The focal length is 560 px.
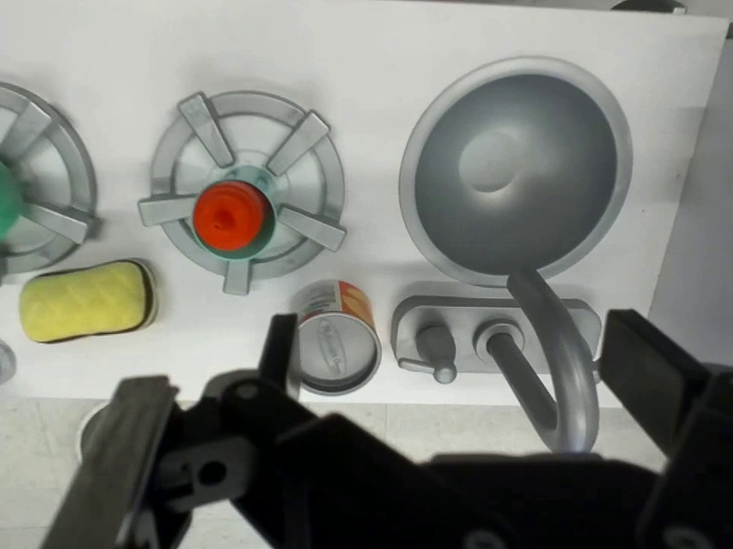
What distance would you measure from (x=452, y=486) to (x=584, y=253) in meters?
0.377

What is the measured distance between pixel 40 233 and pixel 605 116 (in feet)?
1.387

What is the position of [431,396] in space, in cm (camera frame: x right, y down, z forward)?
(5.6, 10.6, 48.6)

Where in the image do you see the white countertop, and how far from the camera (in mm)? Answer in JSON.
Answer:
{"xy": [368, 46], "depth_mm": 385}

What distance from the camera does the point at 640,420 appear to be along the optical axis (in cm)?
14.6

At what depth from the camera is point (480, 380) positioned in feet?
1.569

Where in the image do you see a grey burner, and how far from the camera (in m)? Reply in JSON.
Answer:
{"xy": [300, 143], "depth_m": 0.397}

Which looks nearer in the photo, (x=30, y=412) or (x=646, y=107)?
(x=646, y=107)

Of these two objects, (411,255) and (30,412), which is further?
(30,412)

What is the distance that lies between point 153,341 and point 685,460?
430mm

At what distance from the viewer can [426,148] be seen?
411 mm

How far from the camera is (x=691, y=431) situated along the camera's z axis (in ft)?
0.318

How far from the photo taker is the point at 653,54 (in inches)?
15.65

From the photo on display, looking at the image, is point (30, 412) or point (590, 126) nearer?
point (590, 126)

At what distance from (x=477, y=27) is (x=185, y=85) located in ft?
0.671

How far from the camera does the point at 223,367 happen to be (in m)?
0.466

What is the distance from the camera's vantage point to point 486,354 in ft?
1.451

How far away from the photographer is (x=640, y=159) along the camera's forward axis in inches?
16.65

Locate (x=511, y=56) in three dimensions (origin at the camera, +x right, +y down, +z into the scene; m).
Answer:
(0.101, -0.152, 0.392)
